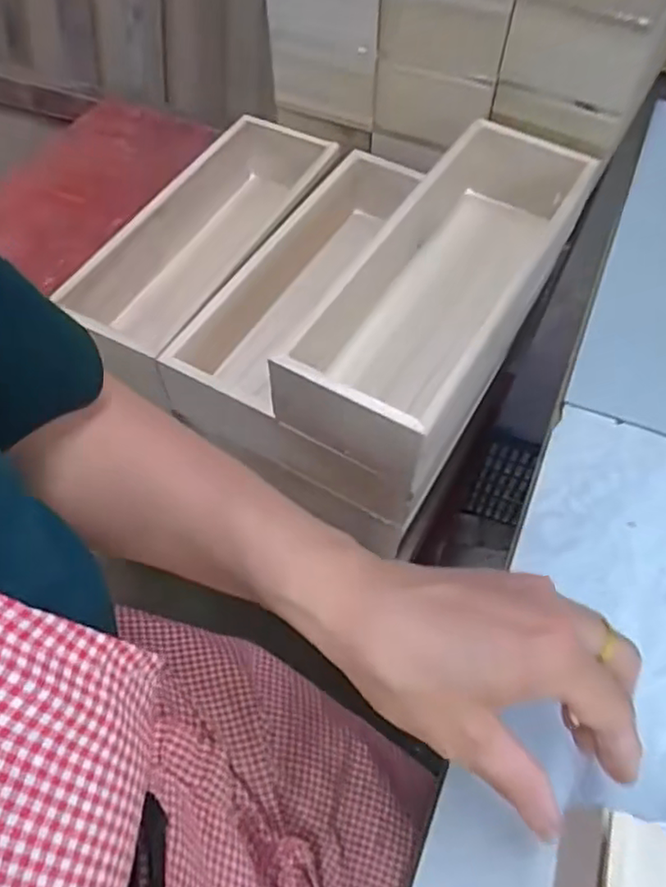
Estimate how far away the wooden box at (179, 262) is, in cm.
54.7
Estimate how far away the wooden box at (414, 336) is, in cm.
44.1
